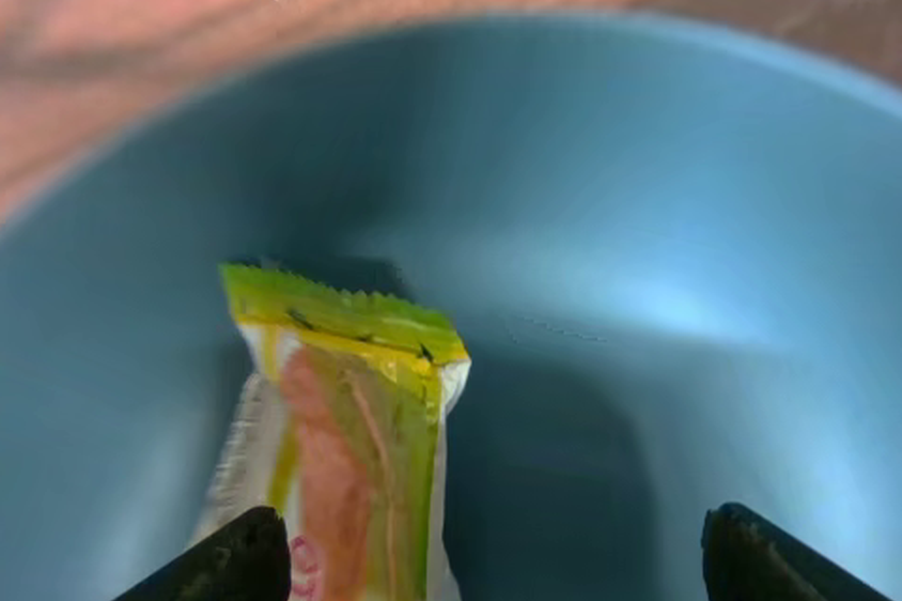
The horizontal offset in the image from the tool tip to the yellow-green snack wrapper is 3 centimeters to the left.
